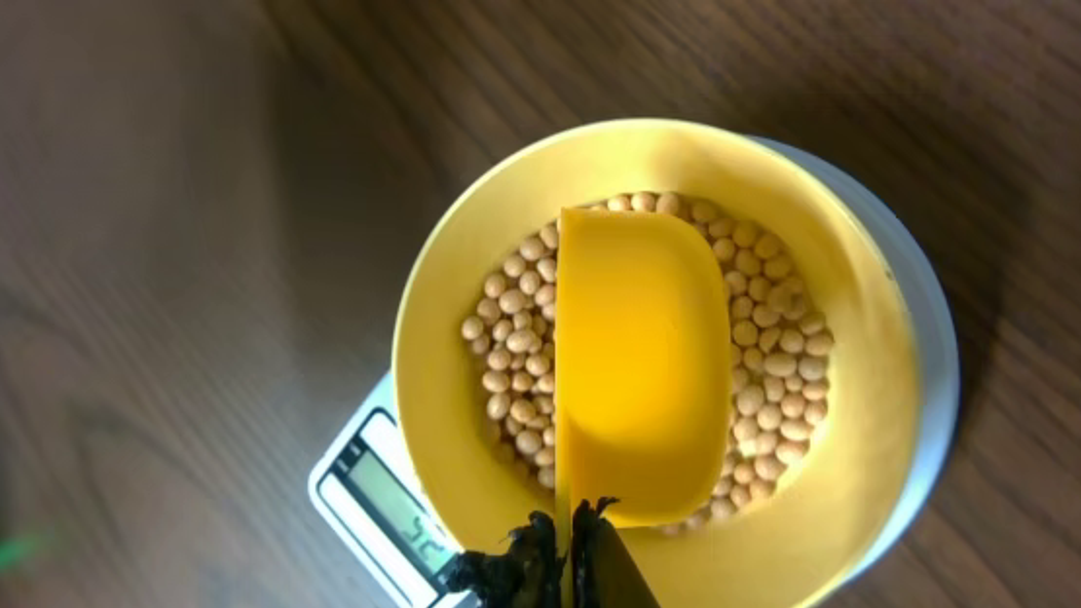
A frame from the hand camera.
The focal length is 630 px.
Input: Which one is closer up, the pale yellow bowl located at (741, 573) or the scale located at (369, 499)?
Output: The pale yellow bowl.
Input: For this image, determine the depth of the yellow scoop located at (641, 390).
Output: Around 11 centimeters.
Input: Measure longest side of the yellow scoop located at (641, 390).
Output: Around 6 centimeters.
